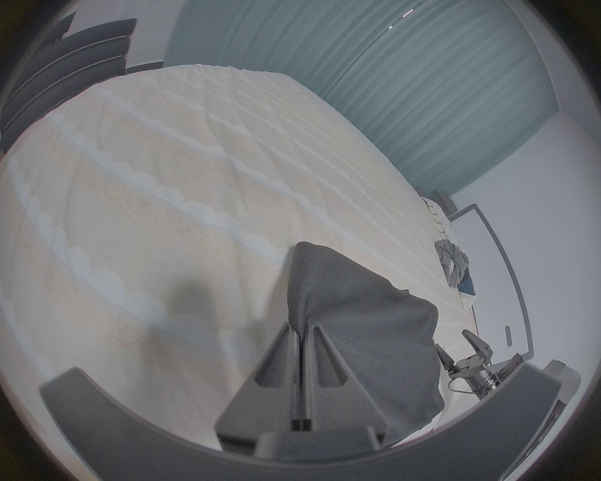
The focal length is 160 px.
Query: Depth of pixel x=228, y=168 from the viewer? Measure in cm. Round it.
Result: It's roughly 15 centimetres from the lens.
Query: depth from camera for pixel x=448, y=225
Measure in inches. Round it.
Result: It's 40 inches away.
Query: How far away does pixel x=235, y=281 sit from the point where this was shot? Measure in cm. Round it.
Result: It's 10 centimetres away.
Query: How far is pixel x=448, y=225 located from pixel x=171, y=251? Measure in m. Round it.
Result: The distance is about 1.56 metres.
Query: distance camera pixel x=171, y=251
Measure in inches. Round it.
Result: 3 inches, roughly.
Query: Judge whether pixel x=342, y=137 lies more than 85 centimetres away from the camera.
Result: no
